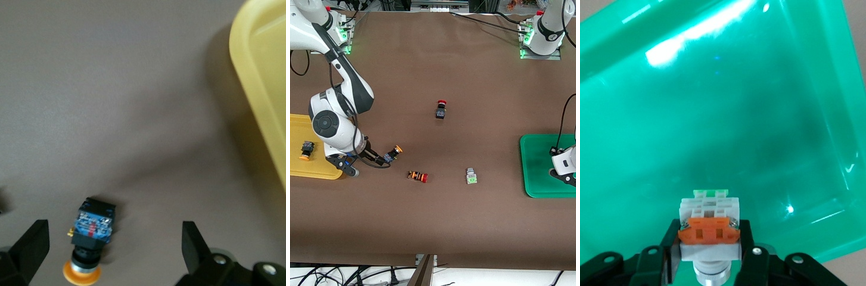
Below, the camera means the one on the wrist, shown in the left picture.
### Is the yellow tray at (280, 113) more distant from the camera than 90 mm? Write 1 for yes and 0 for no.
1

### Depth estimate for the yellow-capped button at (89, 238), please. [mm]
It's roughly 213 mm from the lens.

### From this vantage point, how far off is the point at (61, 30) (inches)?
Around 8.1 in.

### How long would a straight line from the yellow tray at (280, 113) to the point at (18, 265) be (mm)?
Just about 233 mm.

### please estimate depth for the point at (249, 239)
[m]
The point at (249, 239) sits about 0.241 m away.

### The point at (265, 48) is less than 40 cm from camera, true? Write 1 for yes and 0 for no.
1

